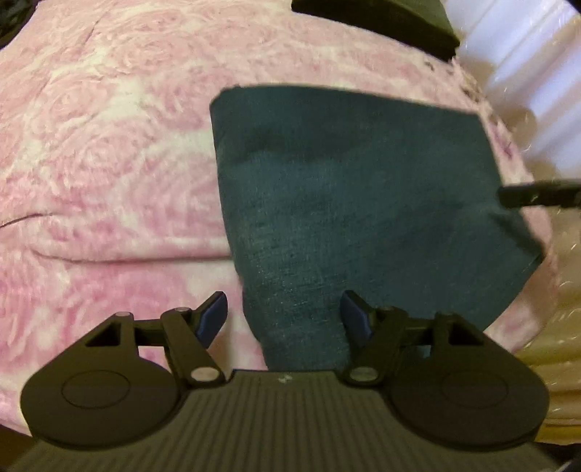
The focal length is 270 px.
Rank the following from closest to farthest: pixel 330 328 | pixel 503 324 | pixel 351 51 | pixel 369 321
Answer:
pixel 369 321 → pixel 330 328 → pixel 503 324 → pixel 351 51

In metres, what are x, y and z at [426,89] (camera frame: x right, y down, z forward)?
(0.209, -0.214, 0.323)

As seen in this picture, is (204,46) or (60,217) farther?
(204,46)

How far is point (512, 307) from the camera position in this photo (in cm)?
22.7

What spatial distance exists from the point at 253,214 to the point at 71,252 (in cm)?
14.6

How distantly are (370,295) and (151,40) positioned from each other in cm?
36.6

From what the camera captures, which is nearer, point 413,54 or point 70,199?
point 70,199

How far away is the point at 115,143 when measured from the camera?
191 mm

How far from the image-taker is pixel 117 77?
21.1 cm

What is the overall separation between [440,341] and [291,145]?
0.163m

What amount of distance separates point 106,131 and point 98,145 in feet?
0.054

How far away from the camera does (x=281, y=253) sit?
0.554 feet

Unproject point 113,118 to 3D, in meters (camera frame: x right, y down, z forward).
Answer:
(-0.161, -0.107, 0.197)

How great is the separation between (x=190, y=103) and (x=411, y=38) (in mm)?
442

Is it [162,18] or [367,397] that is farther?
[162,18]

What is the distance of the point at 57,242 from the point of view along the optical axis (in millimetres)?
155

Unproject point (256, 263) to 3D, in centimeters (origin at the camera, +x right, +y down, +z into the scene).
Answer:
(-1.9, 1.9, 16.6)

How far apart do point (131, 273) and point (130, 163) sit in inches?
3.54

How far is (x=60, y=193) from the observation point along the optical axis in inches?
6.52

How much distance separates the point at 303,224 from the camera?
177mm

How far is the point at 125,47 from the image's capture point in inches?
8.97

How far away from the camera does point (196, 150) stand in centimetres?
20.6

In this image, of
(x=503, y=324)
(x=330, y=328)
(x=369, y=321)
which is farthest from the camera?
(x=503, y=324)
